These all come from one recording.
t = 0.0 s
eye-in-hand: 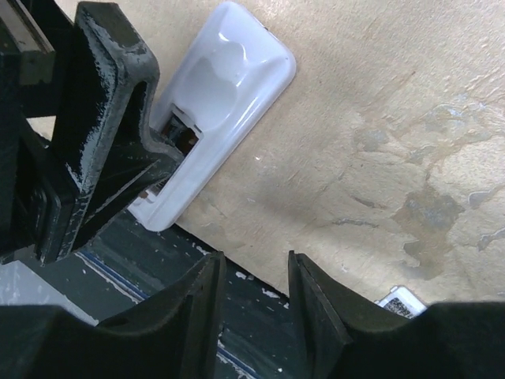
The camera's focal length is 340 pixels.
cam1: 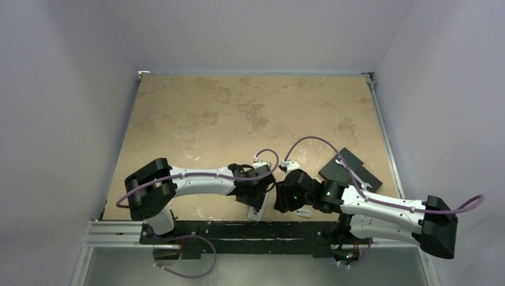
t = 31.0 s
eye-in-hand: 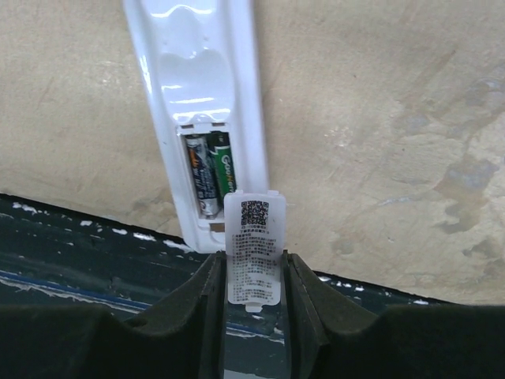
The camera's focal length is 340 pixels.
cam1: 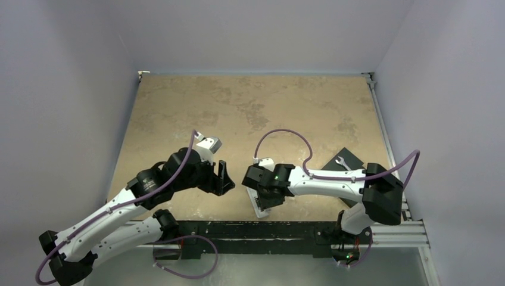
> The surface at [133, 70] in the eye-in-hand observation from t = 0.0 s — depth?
0.078 m
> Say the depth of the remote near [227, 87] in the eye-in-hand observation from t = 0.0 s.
0.167 m
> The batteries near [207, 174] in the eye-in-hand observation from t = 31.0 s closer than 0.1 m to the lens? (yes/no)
No
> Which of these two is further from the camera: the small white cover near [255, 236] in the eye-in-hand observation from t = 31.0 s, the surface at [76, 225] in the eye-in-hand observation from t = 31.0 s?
The surface at [76, 225] in the eye-in-hand observation from t = 31.0 s
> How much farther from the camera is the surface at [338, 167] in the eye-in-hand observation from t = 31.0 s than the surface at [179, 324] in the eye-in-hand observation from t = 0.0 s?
0.101 m
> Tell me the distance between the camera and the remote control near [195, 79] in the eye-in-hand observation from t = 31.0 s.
0.137 m
